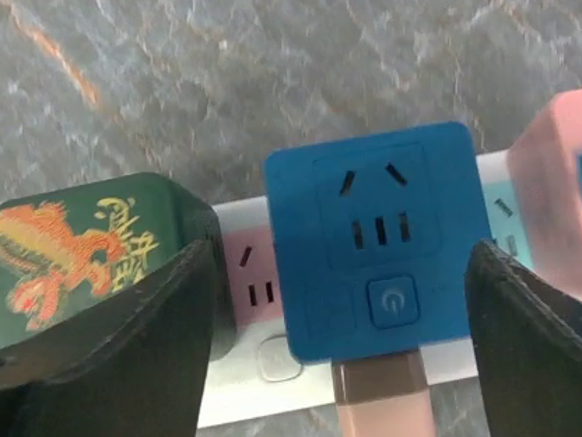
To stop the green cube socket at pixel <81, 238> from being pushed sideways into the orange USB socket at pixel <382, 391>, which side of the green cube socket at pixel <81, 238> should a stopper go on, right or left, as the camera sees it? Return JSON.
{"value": "right"}
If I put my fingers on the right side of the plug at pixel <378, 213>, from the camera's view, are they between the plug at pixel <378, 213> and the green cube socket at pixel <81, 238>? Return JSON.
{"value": "no"}
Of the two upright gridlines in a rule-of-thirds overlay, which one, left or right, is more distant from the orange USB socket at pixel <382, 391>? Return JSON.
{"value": "left"}
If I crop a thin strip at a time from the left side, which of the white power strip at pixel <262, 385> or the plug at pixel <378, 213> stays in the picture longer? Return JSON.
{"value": "the plug"}
